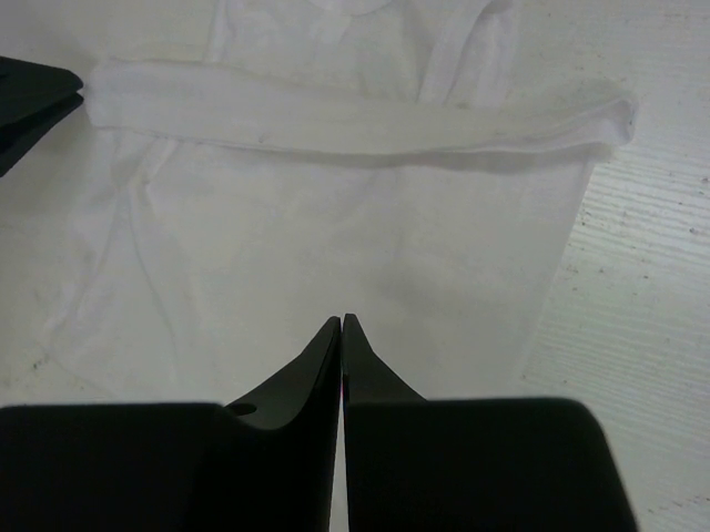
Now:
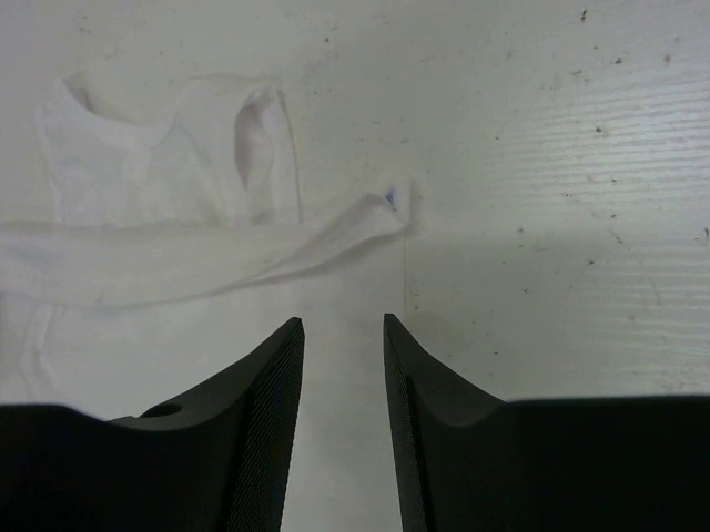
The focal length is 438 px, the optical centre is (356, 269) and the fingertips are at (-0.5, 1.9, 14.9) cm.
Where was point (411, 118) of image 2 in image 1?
[637, 61]
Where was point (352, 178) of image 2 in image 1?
[558, 99]
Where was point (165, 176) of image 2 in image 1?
[359, 46]
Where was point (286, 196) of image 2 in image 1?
[490, 96]
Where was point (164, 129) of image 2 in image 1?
[381, 2]
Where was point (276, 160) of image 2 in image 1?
[491, 62]
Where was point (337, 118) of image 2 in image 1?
[566, 42]
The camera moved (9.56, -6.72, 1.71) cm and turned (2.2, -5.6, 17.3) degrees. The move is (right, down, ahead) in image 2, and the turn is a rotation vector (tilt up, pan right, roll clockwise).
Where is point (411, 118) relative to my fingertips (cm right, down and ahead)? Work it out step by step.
Same point in image 1: (637, 61)
Lens distortion: small
Corrected for the turn = (637, 61) rotated by (-2.2, 5.6, -17.3) degrees = (616, -14)
Parallax in x = 616 − 411 = 205 px
Pixels from centre = 616 − 356 = 260 px
Depth = (focal length × move right − pixels from centre × move ahead) / parallax = (438 × 9.56 − 260 × 1.71) / 205 = (4187.28 − 444.6) / 205 = 3742.68 / 205 = 18.3 cm
Right of the camera = (x − centre x) × depth / focal length = (411 − 356) × 18.3 / 438 = 2.3 cm
Down from the camera = (y − centre y) × depth / focal length = (118 − 269) × 18.3 / 438 = -6.3 cm
Offset = (right, down, depth) − fingertips = (2.3, -6.3, 18.3) − (-0.5, 1.9, 14.9) = (2.8, -8.2, 3.4) cm
Is that point where the fingertips would close? no
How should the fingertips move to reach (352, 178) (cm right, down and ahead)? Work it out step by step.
Same point in image 1: (558, 99)
Lens distortion: small
Corrected for the turn = (558, 99) rotated by (-2.2, 5.6, -17.3) degrees = (548, 51)
Parallax in x = 548 − 352 = 196 px
Pixels from centre = 548 − 356 = 192 px
Depth = (focal length × move right − pixels from centre × move ahead) / parallax = (438 × 9.56 − 192 × 1.71) / 196 = (4187.28 − 328.32) / 196 = 3858.96 / 196 = 19.7 cm
Right of the camera = (x − centre x) × depth / focal length = (352 − 356) × 19.7 / 438 = -0.2 cm
Down from the camera = (y − centre y) × depth / focal length = (178 − 269) × 19.7 / 438 = -4.1 cm
Offset = (right, down, depth) − fingertips = (-0.2, -4.1, 19.7) − (-0.5, 1.9, 14.9) = (0.3, -6.0, 4.8) cm
Is that point where the fingertips would close? no
